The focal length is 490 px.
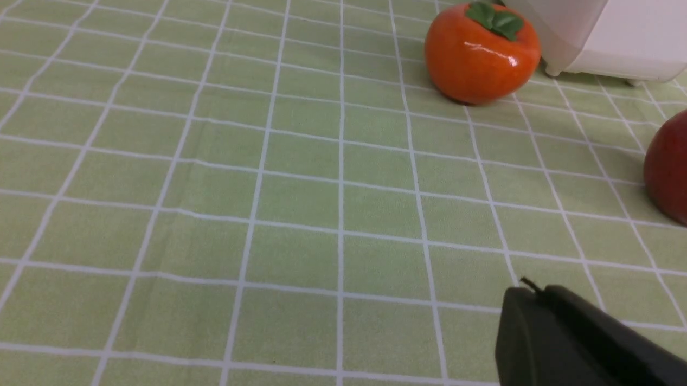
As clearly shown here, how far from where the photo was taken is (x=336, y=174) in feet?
0.983

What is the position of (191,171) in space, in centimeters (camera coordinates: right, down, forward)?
(-8.6, -1.2, 27.7)

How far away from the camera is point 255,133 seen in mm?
311

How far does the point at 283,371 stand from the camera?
0.209m

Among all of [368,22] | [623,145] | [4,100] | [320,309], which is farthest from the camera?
[368,22]

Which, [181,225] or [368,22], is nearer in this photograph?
[181,225]

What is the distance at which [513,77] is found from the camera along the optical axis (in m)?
0.352

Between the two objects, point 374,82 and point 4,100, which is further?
point 374,82

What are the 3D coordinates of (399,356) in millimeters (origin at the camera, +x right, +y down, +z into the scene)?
(26, 75, 224)

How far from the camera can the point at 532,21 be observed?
43.3cm

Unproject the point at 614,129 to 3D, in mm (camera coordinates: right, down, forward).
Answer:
(220, -52, 401)

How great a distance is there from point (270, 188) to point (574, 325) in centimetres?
20.6

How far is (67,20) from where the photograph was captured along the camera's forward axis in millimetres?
355

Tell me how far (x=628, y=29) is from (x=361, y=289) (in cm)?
31.2

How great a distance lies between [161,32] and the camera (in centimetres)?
36.9

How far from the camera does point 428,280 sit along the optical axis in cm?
25.7

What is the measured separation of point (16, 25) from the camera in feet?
1.115

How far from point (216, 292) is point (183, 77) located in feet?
0.566

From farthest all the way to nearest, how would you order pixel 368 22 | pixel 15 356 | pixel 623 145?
pixel 368 22
pixel 623 145
pixel 15 356

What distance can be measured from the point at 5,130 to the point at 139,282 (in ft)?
0.423

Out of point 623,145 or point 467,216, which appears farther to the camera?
point 623,145

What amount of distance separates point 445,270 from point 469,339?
0.130 feet

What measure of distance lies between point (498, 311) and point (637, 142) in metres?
0.234
